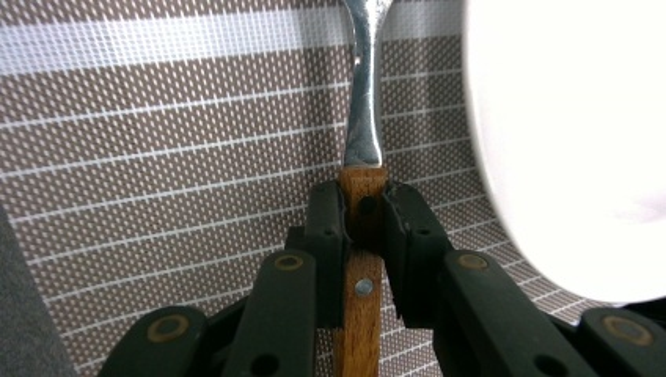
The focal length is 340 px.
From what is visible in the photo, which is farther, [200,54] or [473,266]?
[200,54]

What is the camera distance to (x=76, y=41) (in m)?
0.087

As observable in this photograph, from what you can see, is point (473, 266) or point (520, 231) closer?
point (473, 266)

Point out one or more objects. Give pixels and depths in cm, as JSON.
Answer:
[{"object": "striped placemat", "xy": [173, 132], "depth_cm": 9.9}, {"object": "fork", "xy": [362, 118], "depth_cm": 9.0}]

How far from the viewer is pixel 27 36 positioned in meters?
0.084

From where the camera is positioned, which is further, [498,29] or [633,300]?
[633,300]

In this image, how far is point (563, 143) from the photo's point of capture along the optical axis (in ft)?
0.438

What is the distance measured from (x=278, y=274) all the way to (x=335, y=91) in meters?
0.067

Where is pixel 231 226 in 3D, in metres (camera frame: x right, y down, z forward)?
(-0.033, 0.013, 0.112)

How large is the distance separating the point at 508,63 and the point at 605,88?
0.080 m

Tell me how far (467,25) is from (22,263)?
0.444 ft

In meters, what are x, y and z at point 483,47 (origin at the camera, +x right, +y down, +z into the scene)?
(0.037, -0.035, 0.084)

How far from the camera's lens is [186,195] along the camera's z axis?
10.5 centimetres

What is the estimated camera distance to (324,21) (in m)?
0.103

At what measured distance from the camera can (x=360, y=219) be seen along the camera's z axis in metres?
0.091

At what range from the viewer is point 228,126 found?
0.339ft

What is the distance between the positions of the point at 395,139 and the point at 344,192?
39 millimetres

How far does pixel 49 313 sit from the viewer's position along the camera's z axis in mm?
102
